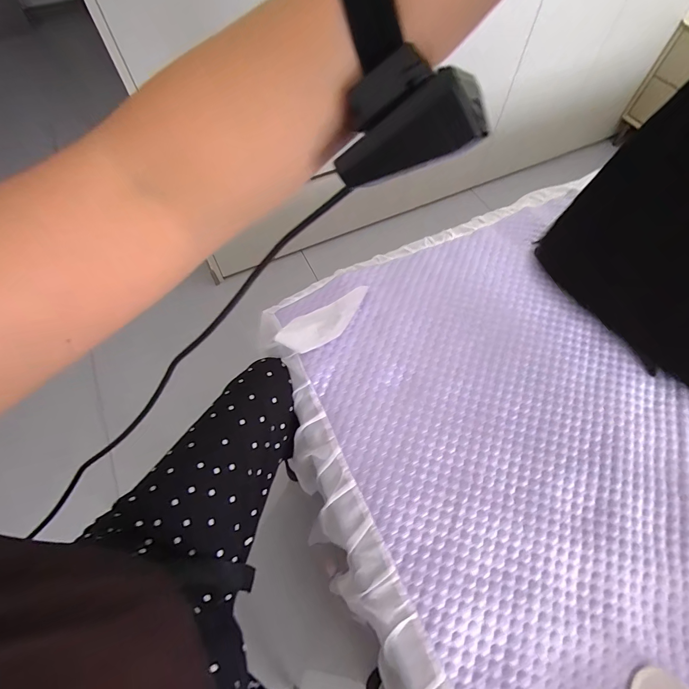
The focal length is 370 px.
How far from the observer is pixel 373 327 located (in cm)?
69.2

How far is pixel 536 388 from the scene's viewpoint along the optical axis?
645mm

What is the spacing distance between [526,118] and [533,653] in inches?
64.90

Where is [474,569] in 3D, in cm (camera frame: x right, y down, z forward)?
(17.7, 30.5, 50.3)

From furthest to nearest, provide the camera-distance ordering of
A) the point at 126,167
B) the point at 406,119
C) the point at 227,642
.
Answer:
the point at 227,642 > the point at 126,167 > the point at 406,119

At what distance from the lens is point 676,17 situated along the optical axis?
1183 mm

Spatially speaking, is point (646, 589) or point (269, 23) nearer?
point (269, 23)

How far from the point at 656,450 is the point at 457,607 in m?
0.413

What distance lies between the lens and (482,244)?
31.26 inches

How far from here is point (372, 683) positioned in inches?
32.97

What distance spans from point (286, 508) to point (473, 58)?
1.905 m

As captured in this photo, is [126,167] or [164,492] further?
[164,492]

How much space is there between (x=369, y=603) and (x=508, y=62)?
1.484m

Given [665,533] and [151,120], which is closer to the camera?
[151,120]

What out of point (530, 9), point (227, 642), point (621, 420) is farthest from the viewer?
point (530, 9)

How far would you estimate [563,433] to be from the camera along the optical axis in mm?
608

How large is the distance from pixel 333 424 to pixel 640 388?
0.548 meters

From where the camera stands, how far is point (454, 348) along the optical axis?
26.64 inches

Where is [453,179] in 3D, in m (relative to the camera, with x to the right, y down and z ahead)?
(0.459, -0.699, 1.564)

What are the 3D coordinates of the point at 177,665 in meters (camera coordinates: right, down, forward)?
(-0.110, 0.211, 0.243)

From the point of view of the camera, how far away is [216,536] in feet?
1.657

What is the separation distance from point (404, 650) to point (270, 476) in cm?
29.7

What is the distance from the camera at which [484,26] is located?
1.040 meters
